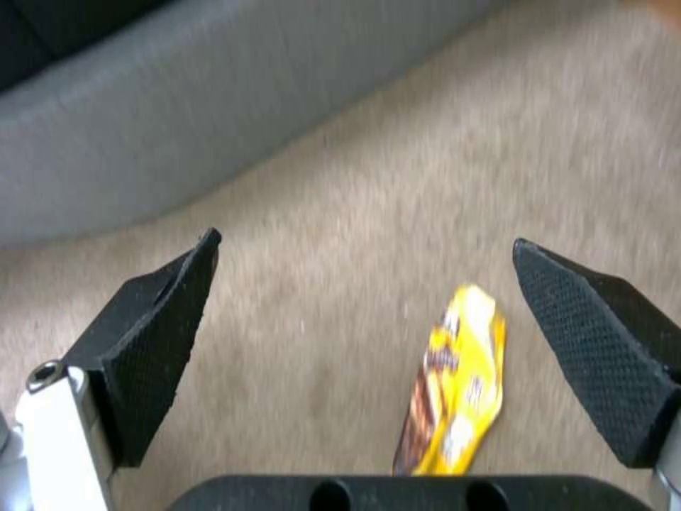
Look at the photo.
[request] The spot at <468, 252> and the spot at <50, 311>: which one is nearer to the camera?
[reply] The spot at <468, 252>.
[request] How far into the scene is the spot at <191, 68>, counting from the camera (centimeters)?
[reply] 37 centimetres.
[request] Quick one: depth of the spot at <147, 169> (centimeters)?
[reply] 43 centimetres.
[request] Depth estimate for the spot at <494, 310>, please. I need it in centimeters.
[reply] 34 centimetres.
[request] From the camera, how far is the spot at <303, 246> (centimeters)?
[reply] 41 centimetres.
